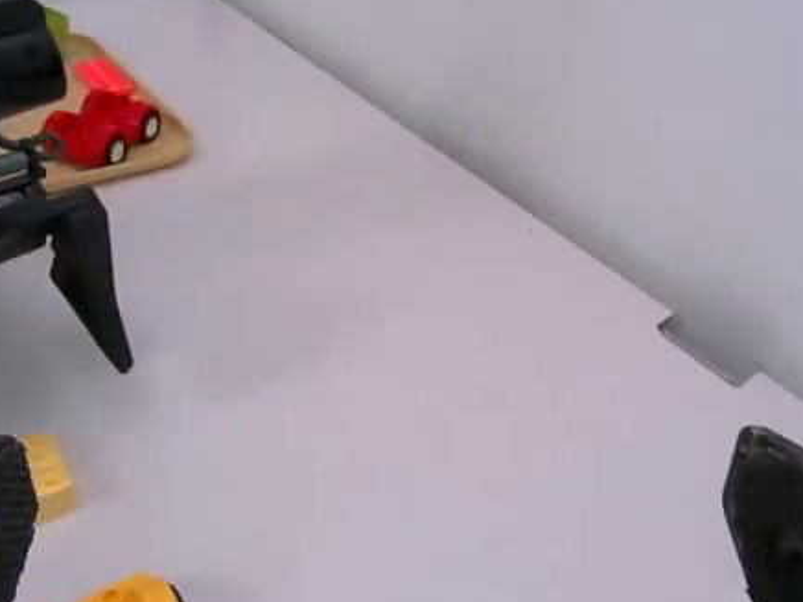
Q: State whether the square yellow plastic block at [52, 479] appears left or right of the gripper. Answer in a sentence.
A: For alignment with the square yellow plastic block at [52, 479], the direction of travel is left.
Q: Moving forward 20cm along where it's aimed, does the hand stay short of the square yellow plastic block at [52, 479]? Answer yes or no.
A: No.
Q: For alignment with the square yellow plastic block at [52, 479], how much vertical motion in the tool frame does the gripper need? Answer in a sentence.
A: Viewed through the wrist-mounted camera, the square yellow plastic block at [52, 479] is displaced vertically from the gripper's boresight by 18.1cm down.
